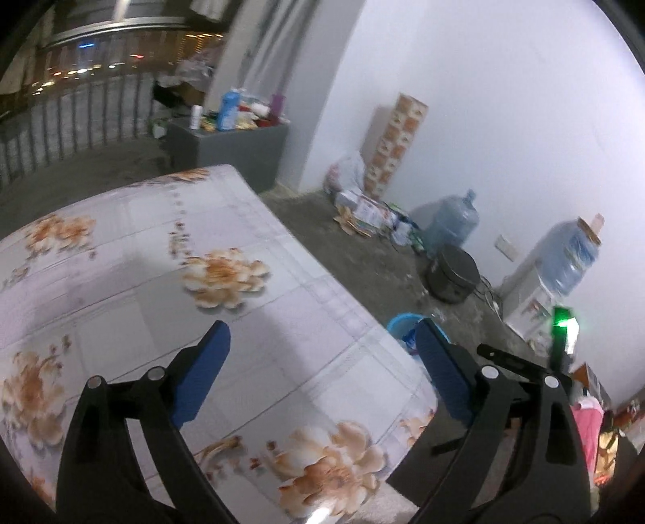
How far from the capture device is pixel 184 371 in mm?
66

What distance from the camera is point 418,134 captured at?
1.37 metres

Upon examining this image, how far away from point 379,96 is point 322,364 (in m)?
1.65

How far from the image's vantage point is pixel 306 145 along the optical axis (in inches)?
50.63

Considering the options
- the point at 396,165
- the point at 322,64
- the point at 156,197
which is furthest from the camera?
the point at 396,165

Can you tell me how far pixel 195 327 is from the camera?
0.760 feet

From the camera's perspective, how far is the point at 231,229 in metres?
0.36

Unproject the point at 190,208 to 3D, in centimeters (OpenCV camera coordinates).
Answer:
(-22.0, -7.9, 36.0)

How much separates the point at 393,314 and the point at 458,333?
375 mm

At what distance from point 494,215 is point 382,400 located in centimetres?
149.0

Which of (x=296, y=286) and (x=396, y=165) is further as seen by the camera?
(x=396, y=165)

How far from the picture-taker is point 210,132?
2.760 feet

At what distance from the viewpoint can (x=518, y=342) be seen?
1.10 metres

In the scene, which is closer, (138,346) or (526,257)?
(138,346)

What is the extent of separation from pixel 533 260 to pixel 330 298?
1.58 meters

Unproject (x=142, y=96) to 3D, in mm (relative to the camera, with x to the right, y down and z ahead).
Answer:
(-1518, -1343, 1309)

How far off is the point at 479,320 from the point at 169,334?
1.39m

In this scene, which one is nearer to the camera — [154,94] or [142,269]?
[142,269]

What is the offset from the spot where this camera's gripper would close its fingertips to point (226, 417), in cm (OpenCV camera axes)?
(-8.8, 11.0, 4.6)

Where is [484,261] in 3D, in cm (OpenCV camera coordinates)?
(106.2, 3.0, 140.5)

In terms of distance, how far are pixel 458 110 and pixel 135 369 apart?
1.72 m

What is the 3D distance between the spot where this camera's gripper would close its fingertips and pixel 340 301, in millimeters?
201

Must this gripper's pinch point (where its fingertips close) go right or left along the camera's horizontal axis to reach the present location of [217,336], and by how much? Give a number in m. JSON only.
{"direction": "left", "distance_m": 0.044}

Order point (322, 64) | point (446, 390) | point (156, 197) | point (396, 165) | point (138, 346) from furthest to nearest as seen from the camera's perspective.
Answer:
point (396, 165), point (322, 64), point (156, 197), point (138, 346), point (446, 390)

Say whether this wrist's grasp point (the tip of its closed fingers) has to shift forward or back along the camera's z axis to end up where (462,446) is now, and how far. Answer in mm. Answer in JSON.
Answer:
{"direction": "back", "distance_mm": 91}

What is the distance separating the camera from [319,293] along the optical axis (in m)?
0.33

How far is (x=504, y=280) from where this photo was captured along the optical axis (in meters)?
1.35
